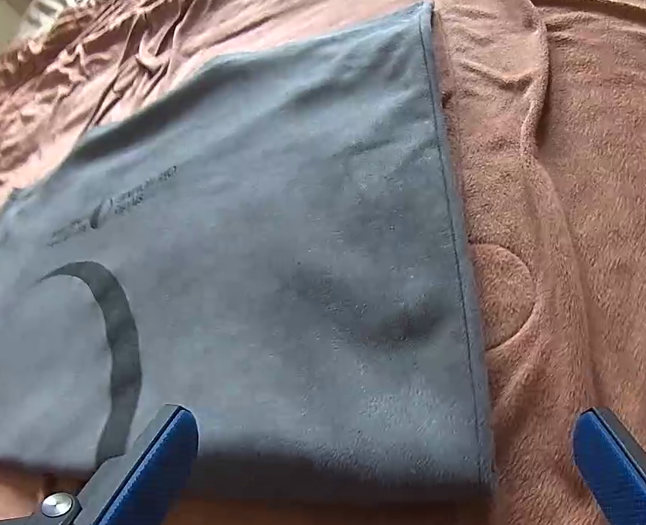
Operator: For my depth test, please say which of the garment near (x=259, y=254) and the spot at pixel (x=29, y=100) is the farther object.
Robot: spot at pixel (x=29, y=100)
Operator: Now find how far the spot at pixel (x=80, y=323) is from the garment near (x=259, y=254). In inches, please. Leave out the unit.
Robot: 6.8
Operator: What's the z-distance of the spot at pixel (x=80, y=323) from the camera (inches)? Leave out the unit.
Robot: 12.7
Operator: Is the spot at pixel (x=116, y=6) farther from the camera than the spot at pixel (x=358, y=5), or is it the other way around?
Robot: spot at pixel (x=116, y=6)
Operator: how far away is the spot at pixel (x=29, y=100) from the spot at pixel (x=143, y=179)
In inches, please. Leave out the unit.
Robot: 22.0
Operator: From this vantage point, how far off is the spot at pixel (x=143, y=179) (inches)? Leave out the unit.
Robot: 14.7
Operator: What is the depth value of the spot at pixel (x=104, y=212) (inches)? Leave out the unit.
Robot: 15.0
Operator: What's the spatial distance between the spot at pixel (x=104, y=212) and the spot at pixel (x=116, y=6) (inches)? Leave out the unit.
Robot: 21.2
